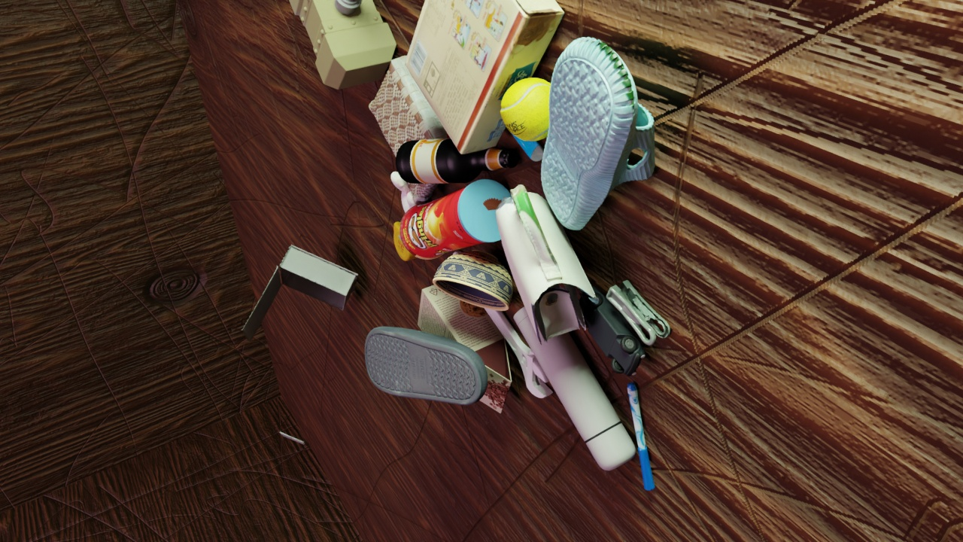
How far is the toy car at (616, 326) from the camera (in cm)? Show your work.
Opposite edges: (584, 293), (636, 371)
Actual span across the view ≈ 10.5 cm
Span in the image = √((636 − 584)² + (371 − 293)²) = 94 px
Focal length ≈ 690 px
Depth = focal length × actual span ÷ span in the image = 690 × 10.5 ÷ 94 = 77.1 cm
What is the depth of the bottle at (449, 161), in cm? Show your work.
Opposite edges: (395, 161), (520, 161)
Actual span across the view ≈ 16.2 cm
Span in the image = 520 − 395 = 125 px
Depth = focal length × actual span ÷ span in the image = 690 × 16.2 ÷ 125 = 89.4 cm
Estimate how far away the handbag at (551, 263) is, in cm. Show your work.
Opposite edges: (511, 189), (574, 330)
Actual span across the view ≈ 16.9 cm
Span in the image = √((574 − 511)² + (330 − 189)²) = 154 px
Depth = focal length × actual span ÷ span in the image = 690 × 16.9 ÷ 154 = 75.7 cm
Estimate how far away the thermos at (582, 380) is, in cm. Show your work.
Opposite edges: (524, 308), (618, 467)
Actual span across the view ≈ 23.1 cm
Span in the image = √((618 − 524)² + (467 − 308)²) = 185 px
Depth = focal length × actual span ÷ span in the image = 690 × 23.1 ÷ 185 = 86.2 cm
